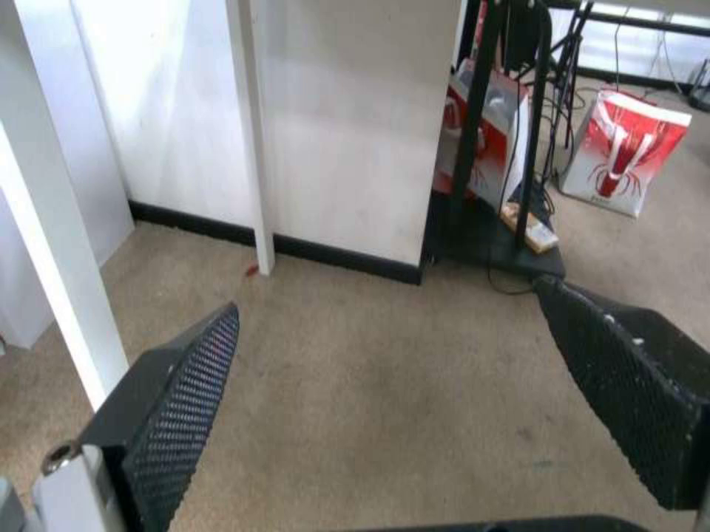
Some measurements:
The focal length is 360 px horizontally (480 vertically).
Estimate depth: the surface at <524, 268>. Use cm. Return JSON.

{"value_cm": 101.9}

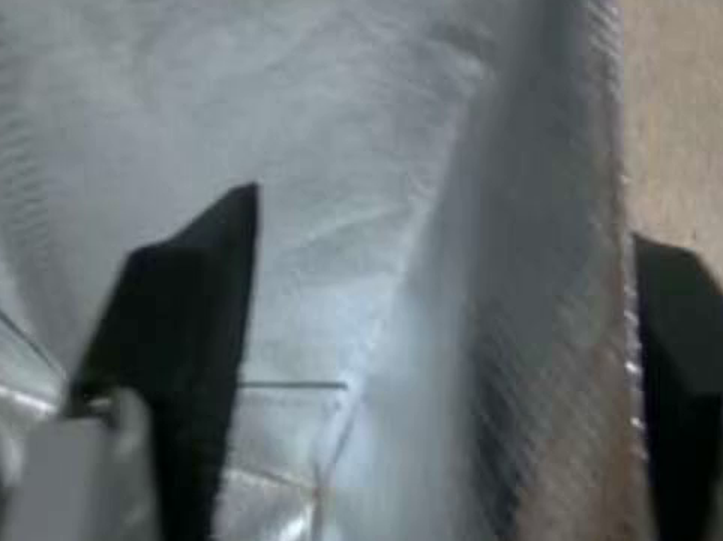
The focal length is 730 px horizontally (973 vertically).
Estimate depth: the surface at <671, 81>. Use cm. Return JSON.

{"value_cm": 49.0}

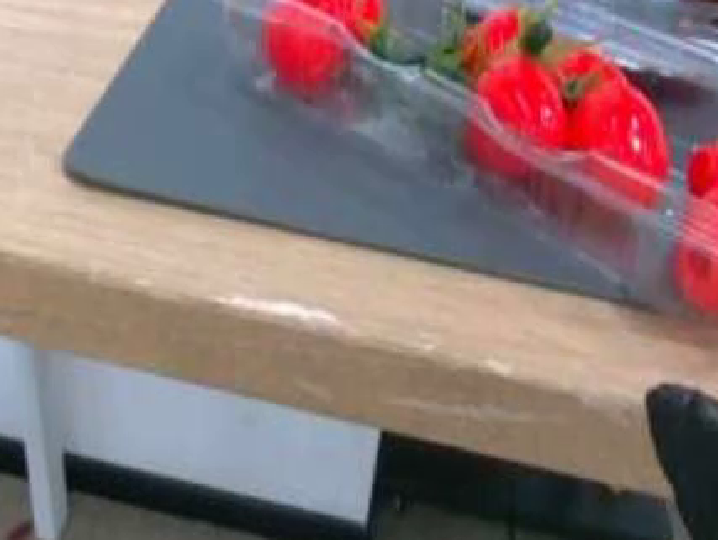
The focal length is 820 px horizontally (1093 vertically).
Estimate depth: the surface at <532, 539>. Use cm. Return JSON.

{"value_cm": 121.5}

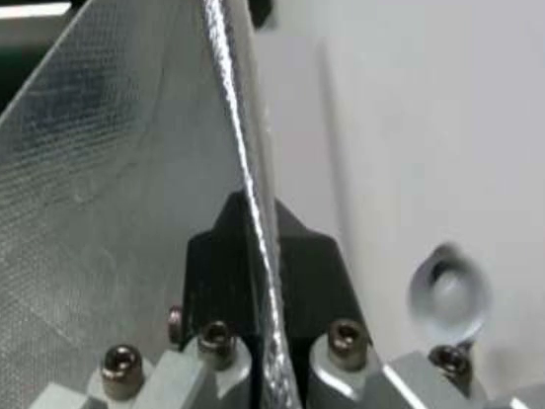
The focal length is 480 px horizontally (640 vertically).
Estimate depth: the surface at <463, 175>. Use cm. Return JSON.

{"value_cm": 119.1}

